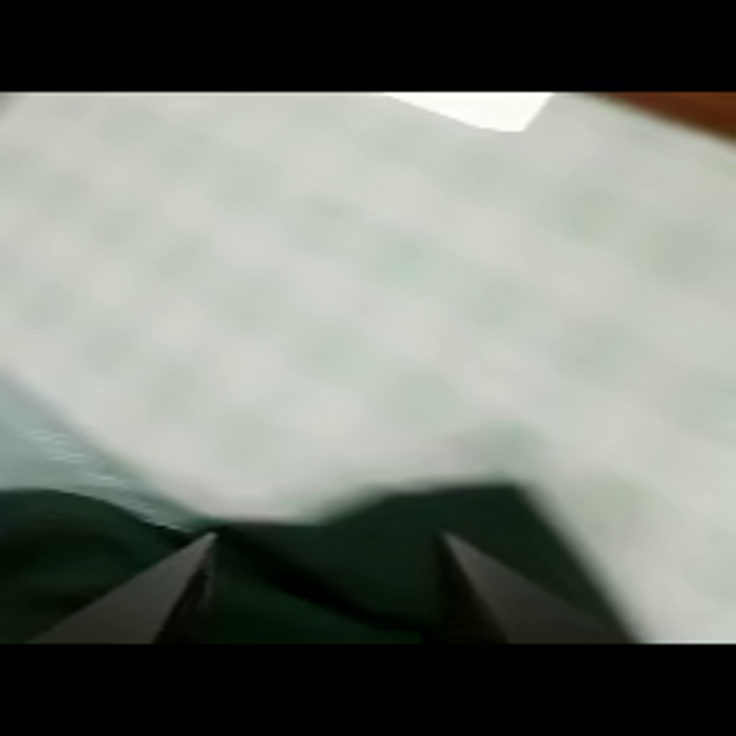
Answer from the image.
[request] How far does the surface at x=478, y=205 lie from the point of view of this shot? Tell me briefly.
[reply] It's 49.5 centimeters away.
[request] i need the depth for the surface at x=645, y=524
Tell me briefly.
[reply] I'd estimate 41.7 centimeters.
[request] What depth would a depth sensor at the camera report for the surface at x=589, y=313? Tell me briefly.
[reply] Close to 45.2 centimeters.
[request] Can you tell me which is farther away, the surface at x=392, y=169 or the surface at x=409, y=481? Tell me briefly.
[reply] The farther one is the surface at x=392, y=169.
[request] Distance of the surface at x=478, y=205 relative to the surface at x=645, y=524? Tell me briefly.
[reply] About 22.6 centimeters apart.
